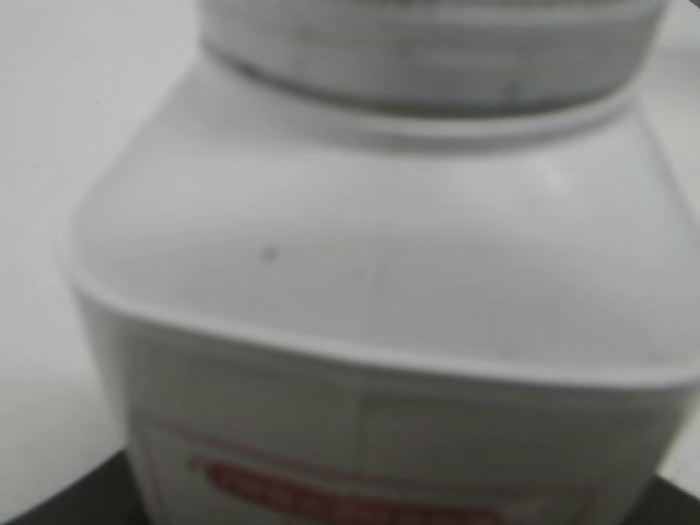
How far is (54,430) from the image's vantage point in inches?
5.50

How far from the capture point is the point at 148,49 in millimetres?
292

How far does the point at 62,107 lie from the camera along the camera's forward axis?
9.65 inches

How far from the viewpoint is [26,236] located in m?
0.19

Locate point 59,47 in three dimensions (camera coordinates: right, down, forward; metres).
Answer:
(-0.153, -0.104, 0.282)

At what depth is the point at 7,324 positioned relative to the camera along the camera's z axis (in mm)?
159

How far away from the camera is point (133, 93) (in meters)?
0.26

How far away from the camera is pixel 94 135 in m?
0.23

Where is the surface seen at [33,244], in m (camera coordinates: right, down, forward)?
(-0.108, -0.001, 0.183)

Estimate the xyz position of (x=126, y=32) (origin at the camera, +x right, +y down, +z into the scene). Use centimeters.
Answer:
(-12.6, -12.0, 30.1)

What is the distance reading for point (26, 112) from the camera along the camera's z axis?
0.785ft

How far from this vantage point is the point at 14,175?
208mm
